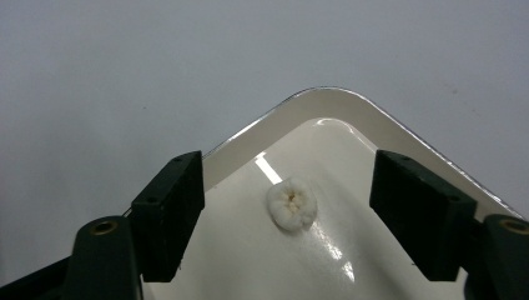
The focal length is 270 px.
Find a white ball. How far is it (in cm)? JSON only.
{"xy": [291, 199], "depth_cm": 12.1}
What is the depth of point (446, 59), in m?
0.16
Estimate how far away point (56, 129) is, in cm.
17.9
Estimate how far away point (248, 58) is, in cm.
18.7
